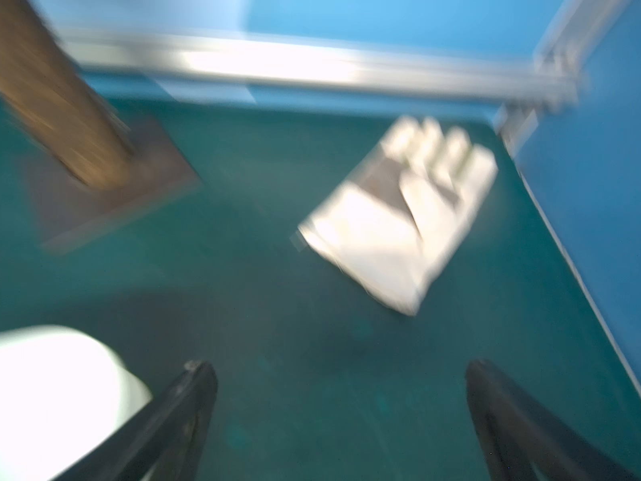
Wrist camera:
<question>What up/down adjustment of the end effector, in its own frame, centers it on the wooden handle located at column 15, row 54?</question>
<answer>0.110 m up.</answer>
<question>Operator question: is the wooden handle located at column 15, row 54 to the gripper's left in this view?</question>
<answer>yes</answer>
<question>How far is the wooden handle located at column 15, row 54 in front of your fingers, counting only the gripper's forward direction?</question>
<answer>Roughly 0.159 m.</answer>
